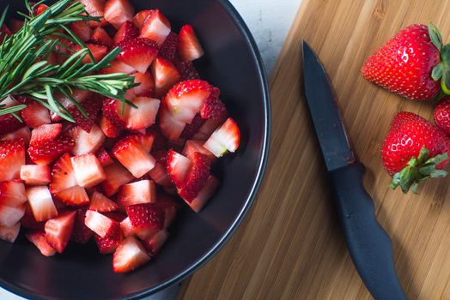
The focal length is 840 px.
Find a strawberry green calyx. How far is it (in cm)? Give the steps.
Position in the image: (419, 171)
Edges: (392, 188), (447, 154)
Size in pixels = sqrt((447 - 392)**2 + (188 - 154)**2) = 65 px
True size ~ 3.9 cm
Distance = focal length * true size / size in pixels = 840 * 3.9 / 65 = 50.4 cm
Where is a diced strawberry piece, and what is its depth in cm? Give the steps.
Position in the image: (133, 157)
Edges: (118, 141), (148, 171)
Size in pixels = sqrt((148 - 118)**2 + (171 - 141)**2) = 42 px
True size ~ 2.4 cm
Distance = focal length * true size / size in pixels = 840 * 2.4 / 42 = 48.0 cm
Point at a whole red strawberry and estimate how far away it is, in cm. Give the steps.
Position in the image: (410, 63)
Edges: (365, 78), (446, 51)
Size in pixels = sqrt((446 - 365)**2 + (78 - 51)**2) = 85 px
True size ~ 5.2 cm
Distance = focal length * true size / size in pixels = 840 * 5.2 / 85 = 51.4 cm
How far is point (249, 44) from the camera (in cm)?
47.4
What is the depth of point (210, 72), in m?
0.51
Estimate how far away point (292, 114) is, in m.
0.53
